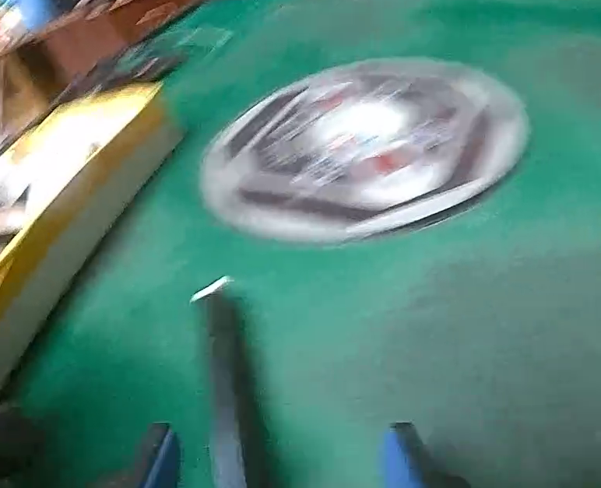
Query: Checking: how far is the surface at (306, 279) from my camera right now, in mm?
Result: roughly 208 mm
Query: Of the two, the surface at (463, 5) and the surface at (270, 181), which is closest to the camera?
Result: the surface at (270, 181)
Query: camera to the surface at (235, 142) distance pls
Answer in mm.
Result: roughly 314 mm
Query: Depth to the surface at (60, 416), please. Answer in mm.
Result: roughly 183 mm
